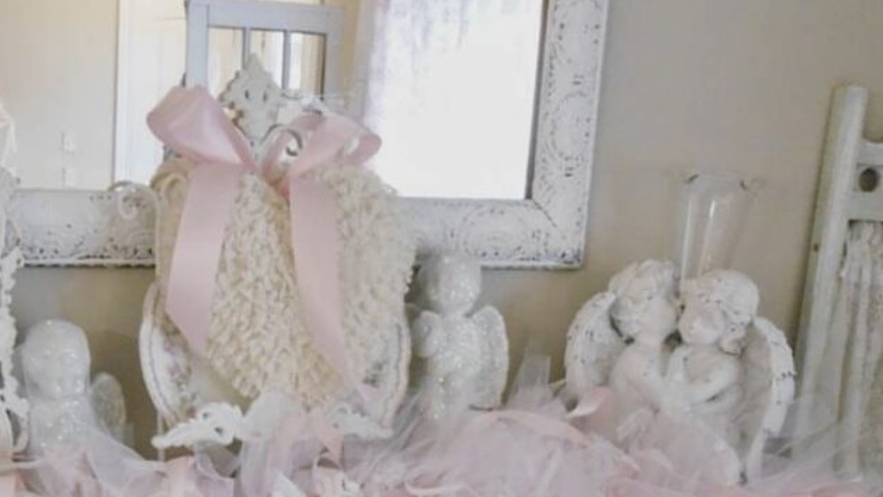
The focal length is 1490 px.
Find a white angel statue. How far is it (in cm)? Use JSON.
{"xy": [688, 367], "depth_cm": 158.7}
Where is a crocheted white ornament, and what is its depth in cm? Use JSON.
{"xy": [273, 292], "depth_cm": 143.9}
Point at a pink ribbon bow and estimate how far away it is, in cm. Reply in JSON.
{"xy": [219, 195], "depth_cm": 141.9}
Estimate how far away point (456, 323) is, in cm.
152.7
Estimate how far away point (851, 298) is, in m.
1.780
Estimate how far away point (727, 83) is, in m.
1.694
